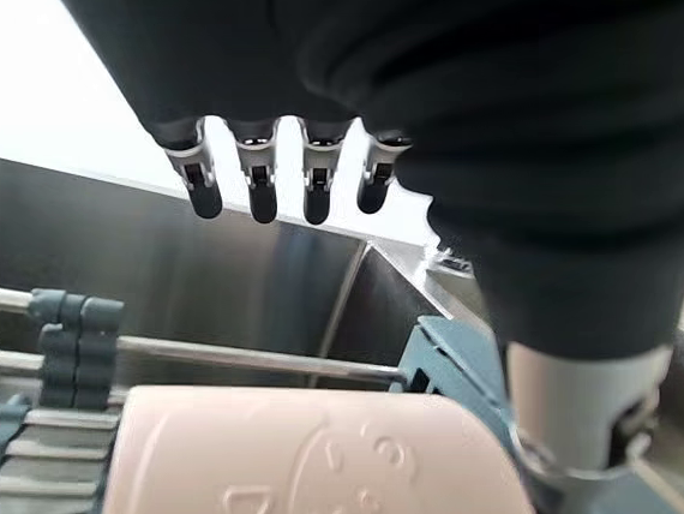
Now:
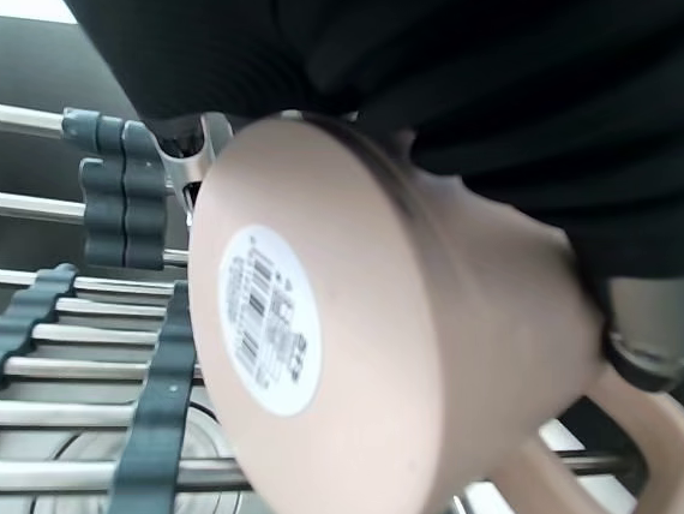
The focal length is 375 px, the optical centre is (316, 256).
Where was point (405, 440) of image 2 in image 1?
out of view
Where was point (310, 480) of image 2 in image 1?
out of view
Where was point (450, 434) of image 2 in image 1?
out of view
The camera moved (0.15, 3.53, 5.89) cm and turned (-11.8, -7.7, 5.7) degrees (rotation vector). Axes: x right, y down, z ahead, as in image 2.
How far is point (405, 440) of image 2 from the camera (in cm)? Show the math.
Same point in image 1: out of view, so can't triangulate
Estimated depth ≈ 6.6 cm
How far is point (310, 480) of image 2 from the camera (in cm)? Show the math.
Same point in image 1: out of view, so can't triangulate
Estimated depth ≈ 8.2 cm
